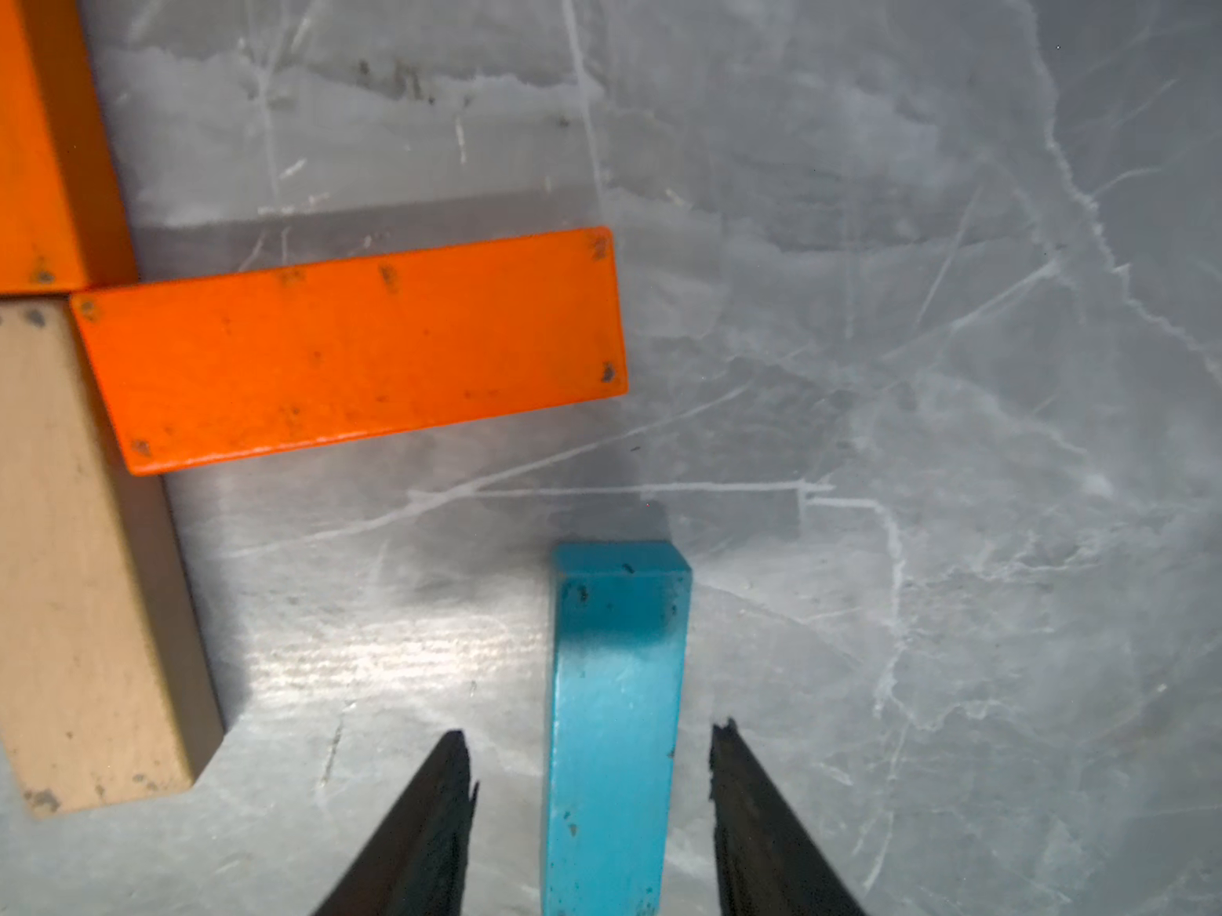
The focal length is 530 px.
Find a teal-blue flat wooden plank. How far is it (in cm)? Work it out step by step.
Pixel: (619, 635)
Endpoints: (548, 734), (676, 738)
Span in the image = √((676 - 548)² + (738 - 734)²) = 128 px
Physical span ≈ 2.9 cm
Distance from the camera = focal length × physical span / span in the image = 530 × 2.9 / 128 = 12.0 cm
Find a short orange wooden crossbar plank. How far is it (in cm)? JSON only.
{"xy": [352, 350], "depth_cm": 9.4}
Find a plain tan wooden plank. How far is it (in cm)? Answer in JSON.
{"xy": [35, 553], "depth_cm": 9.3}
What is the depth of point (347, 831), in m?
0.132
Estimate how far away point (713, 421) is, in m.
0.123
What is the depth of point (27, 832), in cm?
11.9
